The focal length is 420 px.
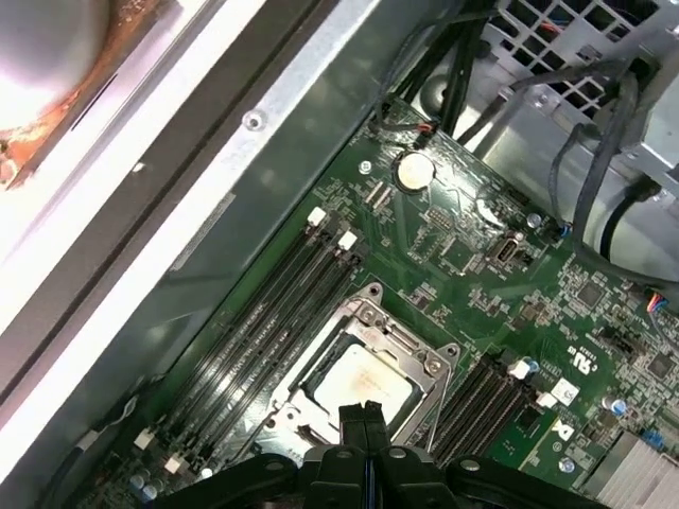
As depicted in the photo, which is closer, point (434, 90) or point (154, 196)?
point (154, 196)

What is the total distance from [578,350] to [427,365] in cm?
9.0

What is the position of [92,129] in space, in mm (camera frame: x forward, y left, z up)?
(258, 151, 80)

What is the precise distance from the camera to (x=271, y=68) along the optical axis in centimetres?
8.6

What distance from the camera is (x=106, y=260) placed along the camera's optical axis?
84mm

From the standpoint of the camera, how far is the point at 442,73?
0.836 feet

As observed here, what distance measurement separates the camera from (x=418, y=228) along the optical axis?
23.8 centimetres

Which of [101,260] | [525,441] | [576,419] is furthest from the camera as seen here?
[576,419]

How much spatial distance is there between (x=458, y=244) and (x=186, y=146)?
18.3cm

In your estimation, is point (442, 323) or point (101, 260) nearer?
point (101, 260)

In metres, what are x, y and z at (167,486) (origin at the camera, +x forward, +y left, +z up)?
(0.232, 0.095, -0.127)

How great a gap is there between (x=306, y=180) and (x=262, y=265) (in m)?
0.055

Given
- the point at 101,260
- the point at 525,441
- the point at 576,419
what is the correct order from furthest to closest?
1. the point at 576,419
2. the point at 525,441
3. the point at 101,260

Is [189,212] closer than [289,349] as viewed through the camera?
Yes

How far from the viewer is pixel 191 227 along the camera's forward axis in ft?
0.283

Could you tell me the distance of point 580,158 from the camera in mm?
254

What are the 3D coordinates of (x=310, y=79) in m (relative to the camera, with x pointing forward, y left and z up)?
(0.087, 0.006, 0.037)

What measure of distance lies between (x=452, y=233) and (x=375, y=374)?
9.0 centimetres

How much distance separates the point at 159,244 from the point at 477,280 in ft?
0.631

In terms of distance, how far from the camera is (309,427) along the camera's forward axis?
0.756 ft

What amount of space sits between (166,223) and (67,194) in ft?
0.718

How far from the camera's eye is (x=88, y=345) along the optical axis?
3.36 inches

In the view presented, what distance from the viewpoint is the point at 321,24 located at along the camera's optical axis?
0.087 meters
